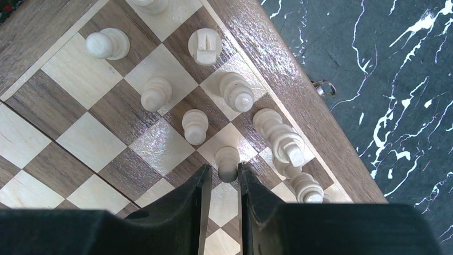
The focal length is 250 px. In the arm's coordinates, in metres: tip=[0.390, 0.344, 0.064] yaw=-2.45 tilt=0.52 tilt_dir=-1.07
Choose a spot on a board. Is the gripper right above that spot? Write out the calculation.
Board: pixel (91, 153)
Spot straight below the gripper: (222, 166)
Offset right in the image ≈ -0.081 m
Offset up in the image ≈ 0.007 m
Image right, in the arm's axes = (cos(yaw), sin(yaw)) = (cos(-2.45), sin(-2.45)) = (-0.770, -0.638)
Image up, in the arm's axes = (-sin(yaw), cos(yaw)) = (0.638, -0.770)
Move = offset right * image right + offset up * image up = -0.081 * (-0.770, -0.638) + 0.007 * (0.638, -0.770) = (0.067, 0.046) m
New position = tip + move = (0.390, 0.344) + (0.067, 0.046) = (0.457, 0.390) m
Length of the move = sqrt(0.067^2 + 0.046^2) = 0.081 m
Lined up (within 0.02 m)? 0.081 >= 0.02, so no
